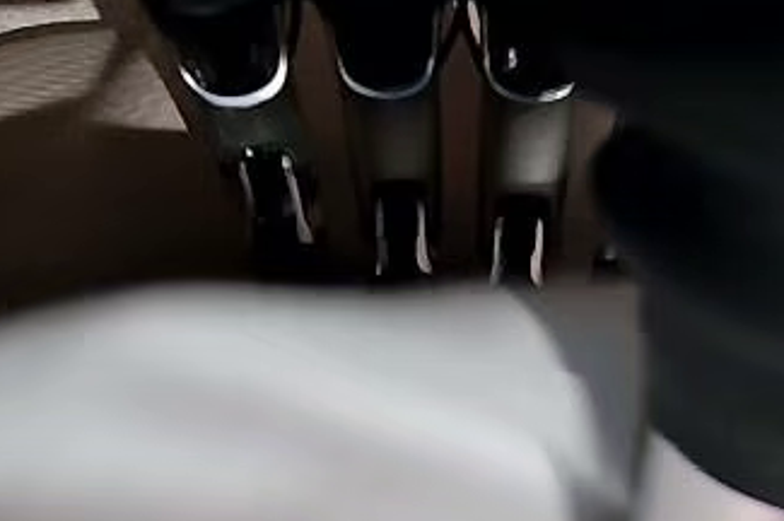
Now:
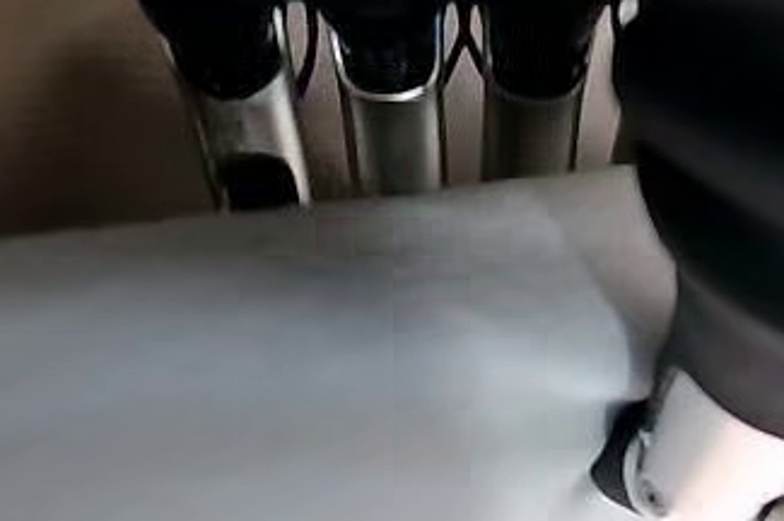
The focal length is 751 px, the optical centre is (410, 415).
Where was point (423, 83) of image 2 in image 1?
on the gripper
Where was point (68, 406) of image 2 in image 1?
out of view
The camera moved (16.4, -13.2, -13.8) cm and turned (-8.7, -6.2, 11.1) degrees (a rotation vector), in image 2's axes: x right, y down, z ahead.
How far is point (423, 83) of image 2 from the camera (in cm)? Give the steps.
Match in image 1: it moves with the camera, so can't triangulate
Depth by eye ≈ 13.5 cm
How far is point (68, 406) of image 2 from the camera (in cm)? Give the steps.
Match in image 1: out of view, so can't triangulate
Depth by eye ≈ 11.5 cm
